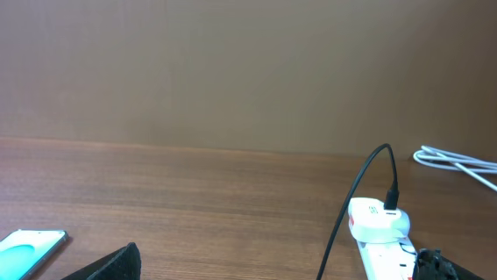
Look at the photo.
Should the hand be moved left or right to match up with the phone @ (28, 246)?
Left
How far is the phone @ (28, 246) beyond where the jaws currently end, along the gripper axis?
18.5 cm
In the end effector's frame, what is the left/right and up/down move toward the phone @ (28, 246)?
Left: 29.6 cm / down: 16.3 cm
